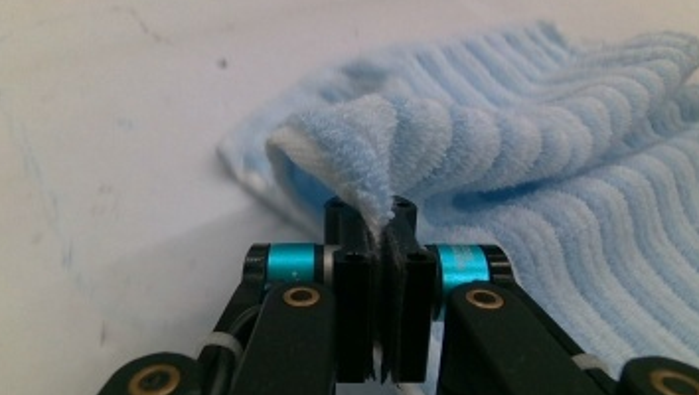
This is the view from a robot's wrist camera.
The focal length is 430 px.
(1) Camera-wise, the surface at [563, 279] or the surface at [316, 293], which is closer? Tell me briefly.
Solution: The surface at [316, 293] is nearer.
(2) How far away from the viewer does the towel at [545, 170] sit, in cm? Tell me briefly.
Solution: 17 cm.
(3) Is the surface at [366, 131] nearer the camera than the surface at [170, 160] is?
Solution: Yes
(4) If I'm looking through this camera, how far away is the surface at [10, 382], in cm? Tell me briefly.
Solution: Somewhere near 11 cm.
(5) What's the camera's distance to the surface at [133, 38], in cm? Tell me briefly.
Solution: It's 21 cm away.
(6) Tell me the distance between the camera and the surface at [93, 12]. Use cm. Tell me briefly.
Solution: About 21 cm.
